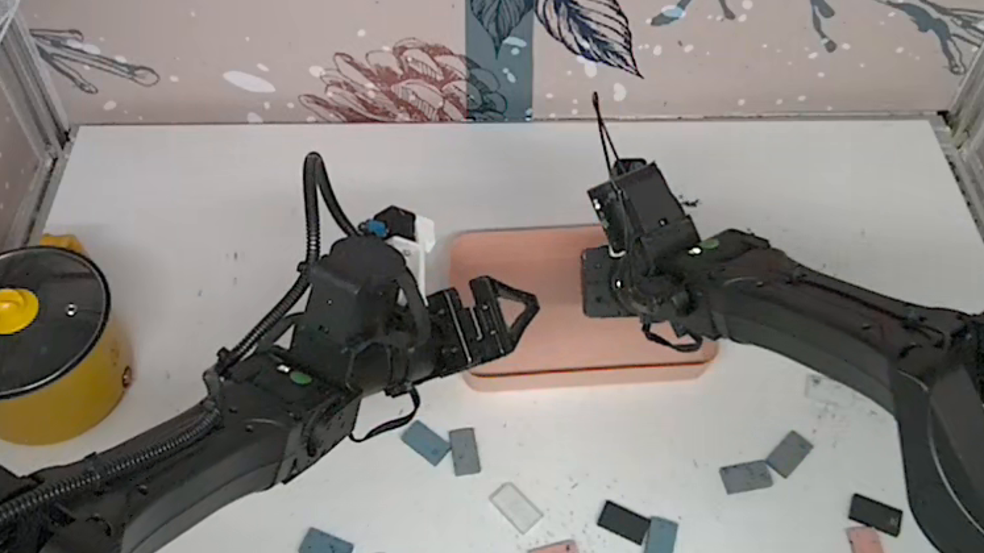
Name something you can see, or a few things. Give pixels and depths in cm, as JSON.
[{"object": "black eraser", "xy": [615, 519], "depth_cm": 90.1}, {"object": "white eraser", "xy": [523, 514], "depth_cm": 90.1}]
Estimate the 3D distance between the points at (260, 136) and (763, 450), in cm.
72.7
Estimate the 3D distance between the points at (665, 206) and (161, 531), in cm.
45.4
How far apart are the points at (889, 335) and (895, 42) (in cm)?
73.1
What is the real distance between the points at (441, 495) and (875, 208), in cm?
63.1
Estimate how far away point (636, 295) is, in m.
0.799
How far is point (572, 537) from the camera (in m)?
0.891
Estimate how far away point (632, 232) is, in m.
0.775
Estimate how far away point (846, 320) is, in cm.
60.4
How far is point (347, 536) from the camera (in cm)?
89.1
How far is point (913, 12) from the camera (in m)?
1.155
